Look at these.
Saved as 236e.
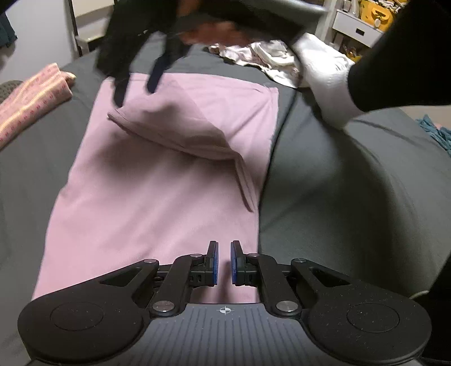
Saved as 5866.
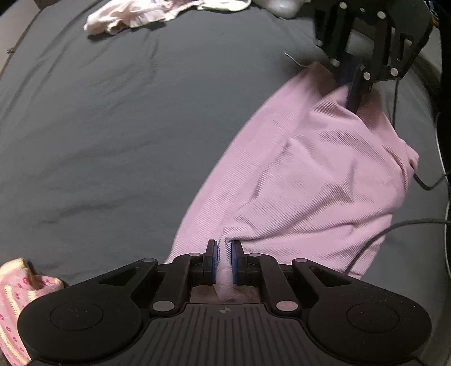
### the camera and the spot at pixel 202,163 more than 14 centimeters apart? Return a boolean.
true

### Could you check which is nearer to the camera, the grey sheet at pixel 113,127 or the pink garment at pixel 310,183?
the pink garment

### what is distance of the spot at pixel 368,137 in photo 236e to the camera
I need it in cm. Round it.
34 centimeters

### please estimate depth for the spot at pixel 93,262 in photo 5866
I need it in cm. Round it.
17 centimeters

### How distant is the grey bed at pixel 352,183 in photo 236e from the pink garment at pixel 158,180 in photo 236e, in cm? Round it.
26 centimeters

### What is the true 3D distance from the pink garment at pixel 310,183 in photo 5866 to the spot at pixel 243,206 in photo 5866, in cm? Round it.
6 centimeters

